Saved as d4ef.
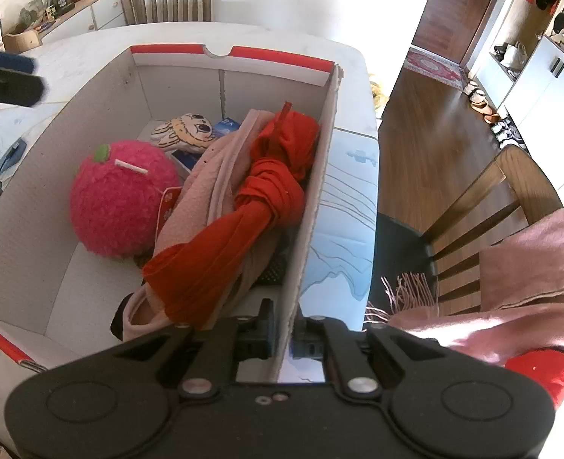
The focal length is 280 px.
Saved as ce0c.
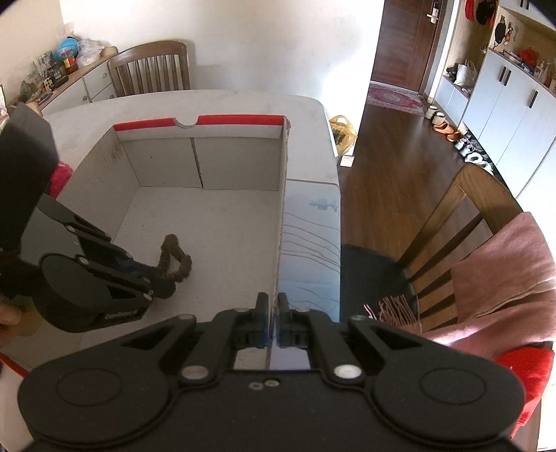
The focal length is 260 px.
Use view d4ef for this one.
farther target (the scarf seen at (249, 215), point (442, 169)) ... point (442, 169)
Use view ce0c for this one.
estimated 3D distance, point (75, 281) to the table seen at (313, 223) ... 10.2 in
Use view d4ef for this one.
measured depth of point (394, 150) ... 55.2 in
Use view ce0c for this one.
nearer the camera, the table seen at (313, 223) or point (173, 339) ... point (173, 339)
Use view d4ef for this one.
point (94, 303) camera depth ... 7.9 in
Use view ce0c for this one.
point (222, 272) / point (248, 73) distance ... 46.5 in
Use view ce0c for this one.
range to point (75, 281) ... 4.0 in
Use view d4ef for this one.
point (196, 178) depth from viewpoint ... 7.5 in
